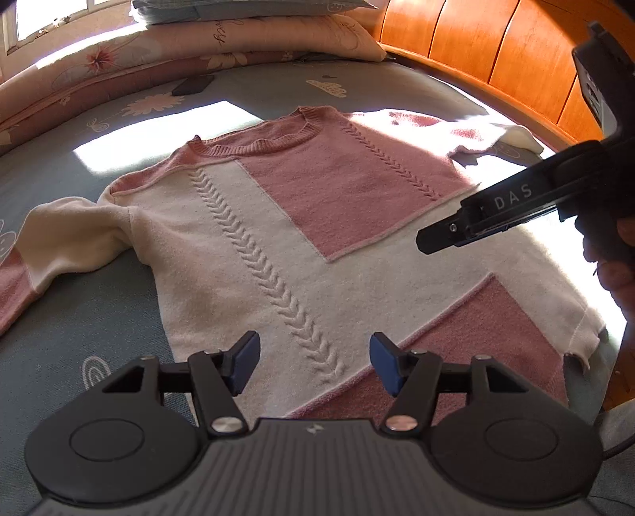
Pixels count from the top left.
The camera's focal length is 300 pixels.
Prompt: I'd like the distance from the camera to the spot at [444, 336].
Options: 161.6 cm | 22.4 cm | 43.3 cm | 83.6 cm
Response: 22.4 cm

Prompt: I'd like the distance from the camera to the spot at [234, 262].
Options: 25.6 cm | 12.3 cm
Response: 25.6 cm

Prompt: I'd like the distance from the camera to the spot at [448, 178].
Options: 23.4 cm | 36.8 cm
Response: 36.8 cm

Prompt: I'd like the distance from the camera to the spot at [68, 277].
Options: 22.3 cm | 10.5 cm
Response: 22.3 cm

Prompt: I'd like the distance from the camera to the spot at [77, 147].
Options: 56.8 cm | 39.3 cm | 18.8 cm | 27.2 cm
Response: 39.3 cm

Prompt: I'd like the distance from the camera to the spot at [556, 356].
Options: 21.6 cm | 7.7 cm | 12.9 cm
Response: 21.6 cm

